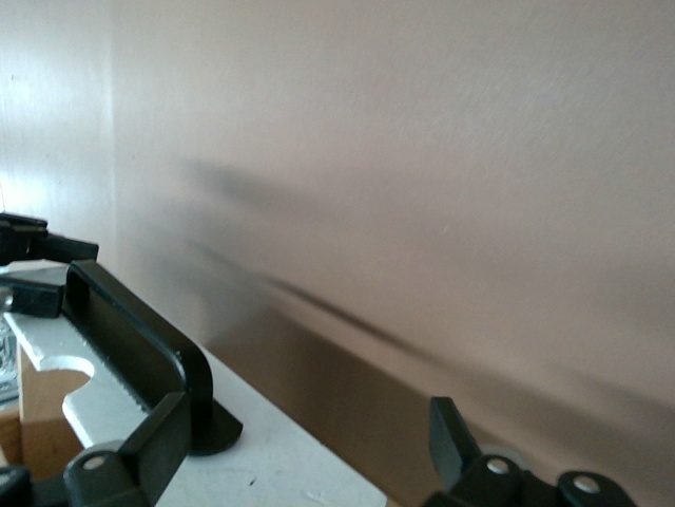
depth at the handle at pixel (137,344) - 26.7 cm
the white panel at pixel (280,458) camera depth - 22.0 cm
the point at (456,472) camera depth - 11.4 cm
